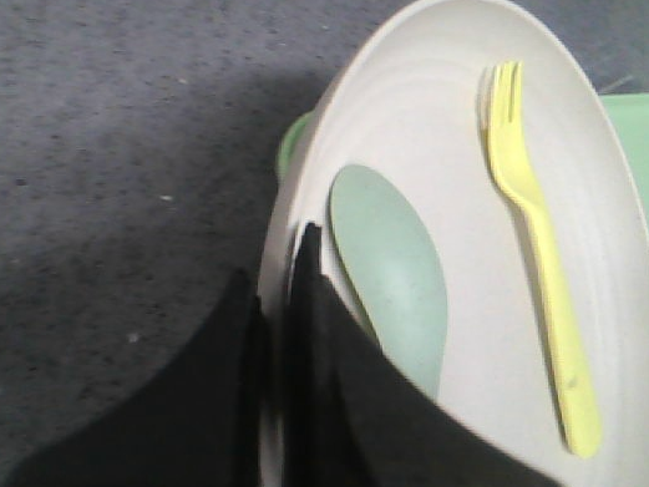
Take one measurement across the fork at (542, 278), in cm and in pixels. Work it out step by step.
True size ≈ 15.2 cm
Edges: (495, 68), (582, 456)
Size in pixels = √((582 - 495)² + (456 - 68)²) = 398 px
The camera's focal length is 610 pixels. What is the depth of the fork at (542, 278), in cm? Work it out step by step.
Depth = focal length · true size / size in pixels = 610 · 15.2 / 398 = 23.3 cm
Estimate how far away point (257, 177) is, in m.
0.306
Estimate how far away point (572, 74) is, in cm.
25.0
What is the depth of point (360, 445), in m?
0.065
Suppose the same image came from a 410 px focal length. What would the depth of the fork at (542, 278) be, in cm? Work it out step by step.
Depth = focal length · true size / size in pixels = 410 · 15.2 / 398 = 15.7 cm
